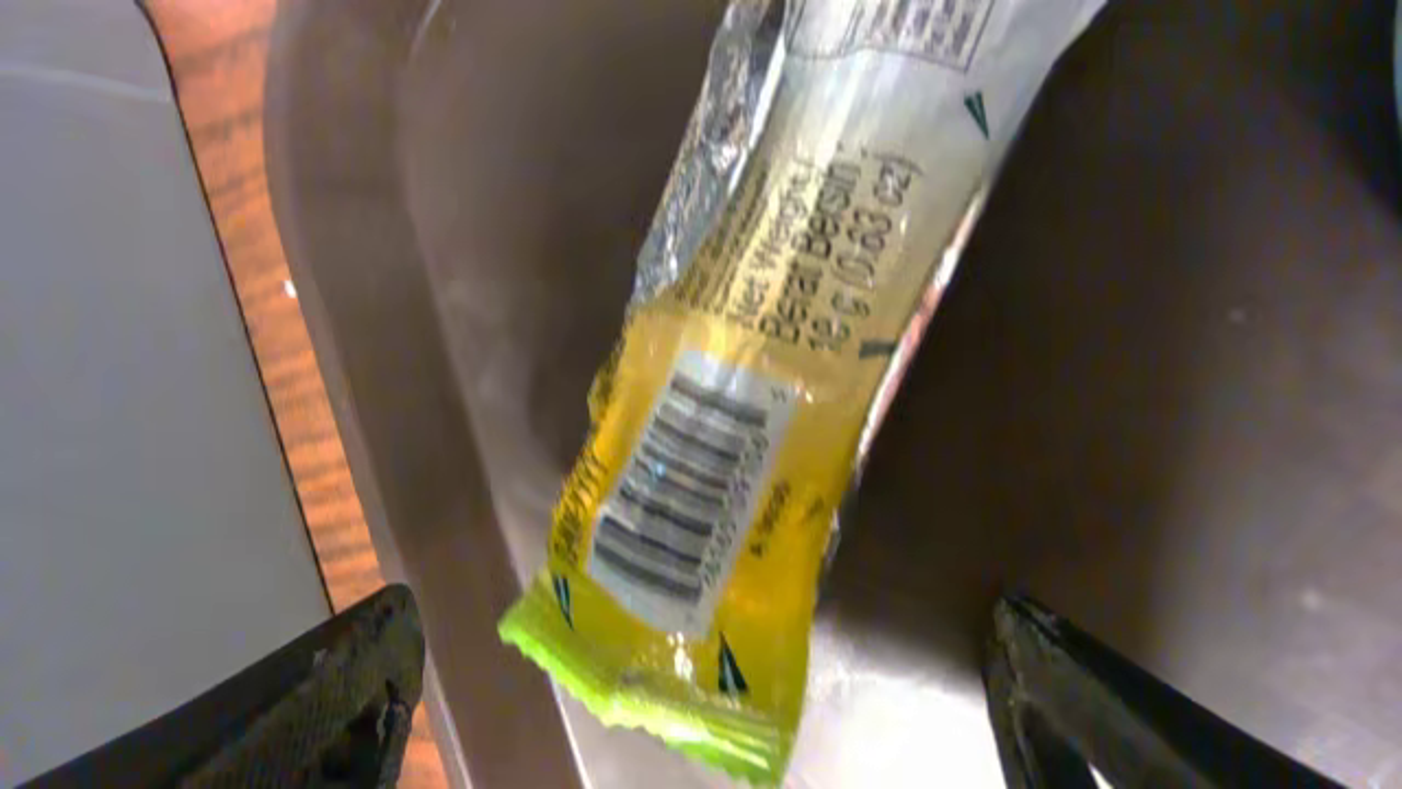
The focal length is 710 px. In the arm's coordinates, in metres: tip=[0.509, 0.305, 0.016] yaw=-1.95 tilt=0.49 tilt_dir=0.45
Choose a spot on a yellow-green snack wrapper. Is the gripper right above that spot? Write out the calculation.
Yellow-green snack wrapper: pixel (868, 95)
Where the gripper would land: (692, 652)
Offset right in the picture ≈ 0.021 m
Offset up in the picture ≈ 0.068 m
Picture right, in the arm's axes = (cos(yaw), sin(yaw)) = (cos(-1.95), sin(-1.95)) = (-0.370, -0.929)
Picture up, in the arm's axes = (-sin(yaw), cos(yaw)) = (0.929, -0.370)
Move = offset right * picture right + offset up * picture up = 0.021 * (-0.370, -0.929) + 0.068 * (0.929, -0.370) = (0.055, -0.045) m
New position = tip + move = (0.509, 0.305) + (0.055, -0.045) = (0.564, 0.260) m
Distance to move = sqrt(0.055^2 + (-0.045)^2) = 0.071 m
Lined up (within 0.02 m)? 0.071 >= 0.02, so no
